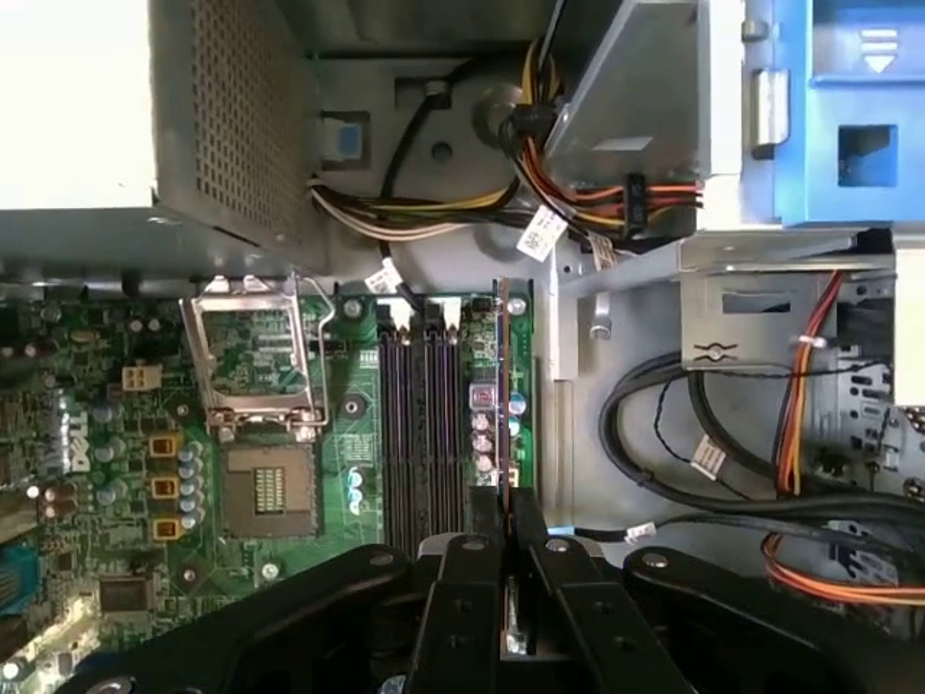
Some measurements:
Q1. Quick one: depth of the processor socket at <269, 499>? Give it in inches. Number only.
A1. 10.0

Q2. What does the processor socket at <269, 499> measure across? Give it in inches. Number only.
A2. 1.6

